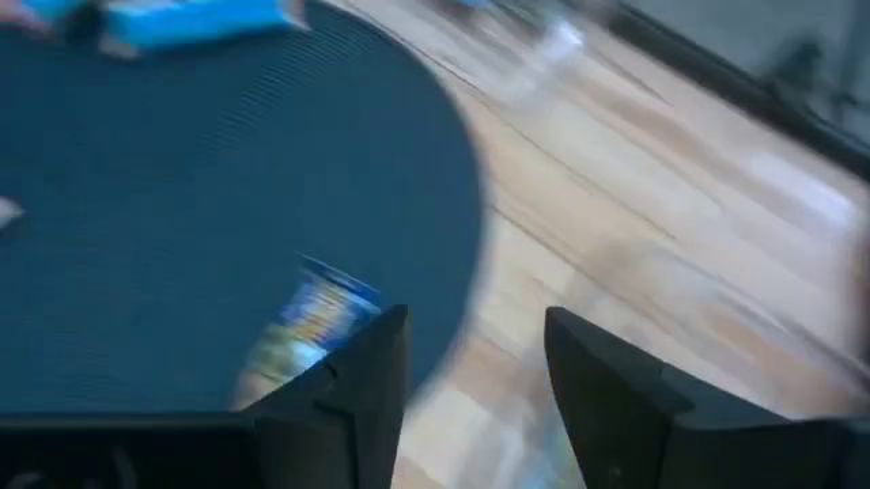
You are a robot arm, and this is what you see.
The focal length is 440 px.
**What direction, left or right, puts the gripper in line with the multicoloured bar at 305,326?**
left

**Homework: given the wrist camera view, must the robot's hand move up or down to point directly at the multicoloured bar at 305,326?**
down

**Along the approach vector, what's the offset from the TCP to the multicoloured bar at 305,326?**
0.113m

